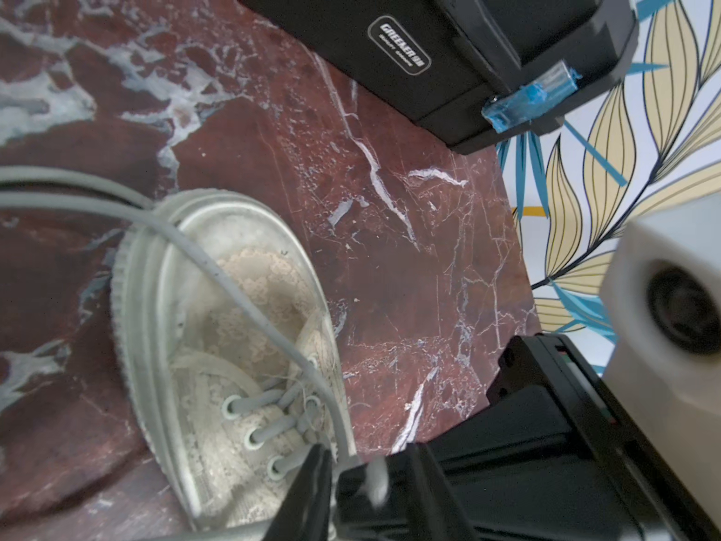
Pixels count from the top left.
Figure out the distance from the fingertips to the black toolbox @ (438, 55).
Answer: About 27.0 cm from the black toolbox @ (438, 55).
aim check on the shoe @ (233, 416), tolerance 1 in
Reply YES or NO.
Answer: NO
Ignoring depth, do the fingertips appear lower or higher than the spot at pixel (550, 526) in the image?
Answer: In the image, the fingertips appear higher than the spot at pixel (550, 526).
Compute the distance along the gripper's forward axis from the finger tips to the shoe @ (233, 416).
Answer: 2.9 cm from the fingertips.
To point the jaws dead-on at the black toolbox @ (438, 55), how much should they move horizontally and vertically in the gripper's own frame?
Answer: You'd move 5.6 cm to the right and 12.4 cm up.
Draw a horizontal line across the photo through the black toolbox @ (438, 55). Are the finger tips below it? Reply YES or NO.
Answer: YES.
